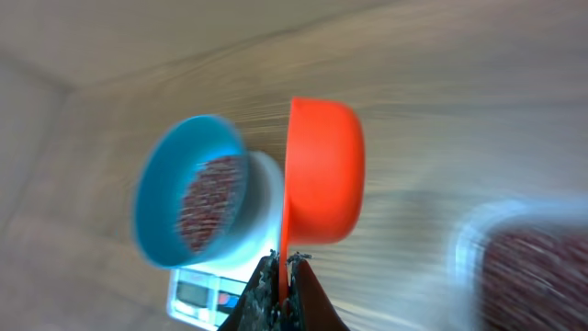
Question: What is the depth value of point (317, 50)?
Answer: 42.8 centimetres

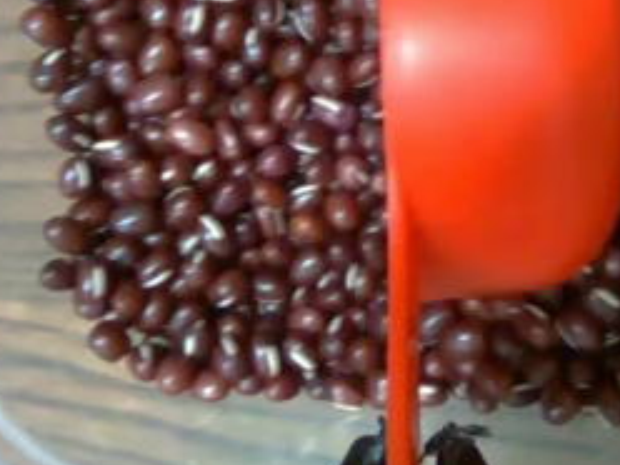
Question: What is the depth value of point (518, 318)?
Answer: 12.0 centimetres

